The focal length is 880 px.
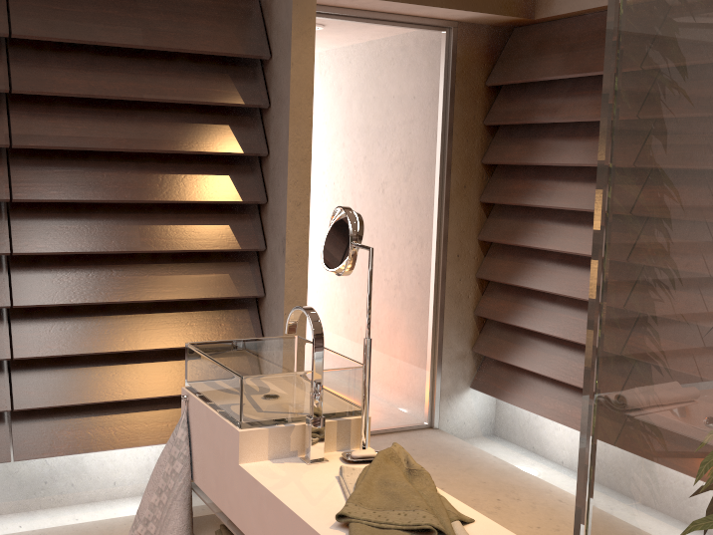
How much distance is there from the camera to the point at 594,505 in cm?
105

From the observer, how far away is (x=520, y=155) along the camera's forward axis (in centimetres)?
417

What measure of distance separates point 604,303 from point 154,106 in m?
2.63

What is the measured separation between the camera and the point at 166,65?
332 centimetres

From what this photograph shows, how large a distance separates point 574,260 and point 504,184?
57 cm

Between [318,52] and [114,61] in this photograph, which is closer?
[114,61]

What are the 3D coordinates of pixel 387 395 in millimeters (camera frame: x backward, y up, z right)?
(-4340, -623, 151)

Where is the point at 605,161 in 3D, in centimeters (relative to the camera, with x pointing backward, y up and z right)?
(-102, 12, 28)

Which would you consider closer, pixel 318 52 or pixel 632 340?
pixel 632 340

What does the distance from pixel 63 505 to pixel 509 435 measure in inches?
87.8

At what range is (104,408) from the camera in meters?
3.37

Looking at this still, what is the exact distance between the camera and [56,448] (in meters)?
3.23

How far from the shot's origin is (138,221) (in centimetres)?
333

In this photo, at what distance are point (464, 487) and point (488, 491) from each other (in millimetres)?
98

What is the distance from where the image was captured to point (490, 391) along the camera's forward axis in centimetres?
440

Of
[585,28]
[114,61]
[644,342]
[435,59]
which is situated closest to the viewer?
[644,342]

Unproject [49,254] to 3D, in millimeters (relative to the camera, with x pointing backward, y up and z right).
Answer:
(-3214, 48, -1138)

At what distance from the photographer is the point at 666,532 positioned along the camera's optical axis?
0.95 metres

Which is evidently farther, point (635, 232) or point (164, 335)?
point (164, 335)

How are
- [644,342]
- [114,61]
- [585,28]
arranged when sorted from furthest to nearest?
[585,28] → [114,61] → [644,342]

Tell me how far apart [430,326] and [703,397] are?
3508 millimetres

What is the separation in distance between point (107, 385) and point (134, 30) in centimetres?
133

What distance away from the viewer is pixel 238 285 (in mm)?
3521
